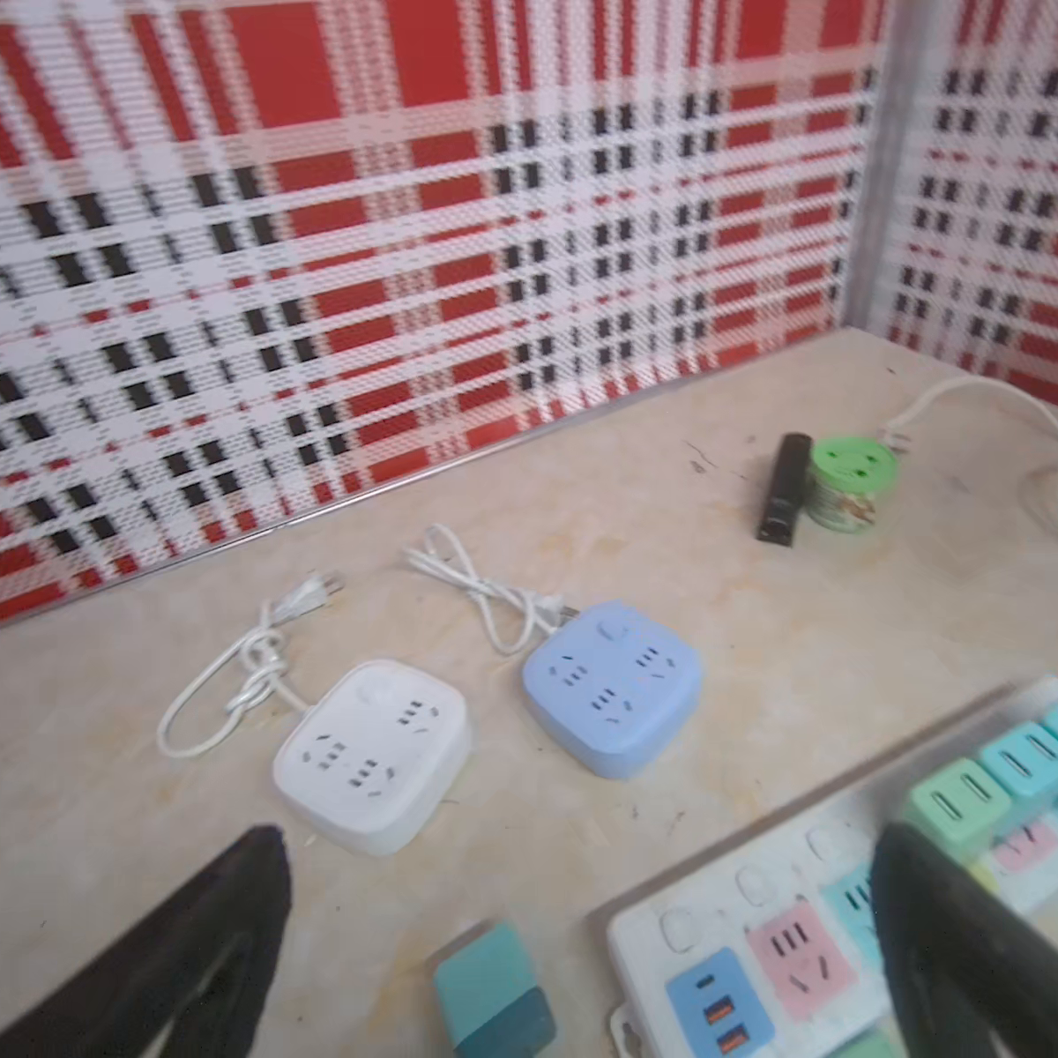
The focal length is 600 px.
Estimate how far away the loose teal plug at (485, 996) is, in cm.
25.9
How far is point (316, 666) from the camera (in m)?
0.45
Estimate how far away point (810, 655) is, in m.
0.42
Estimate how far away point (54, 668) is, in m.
0.47
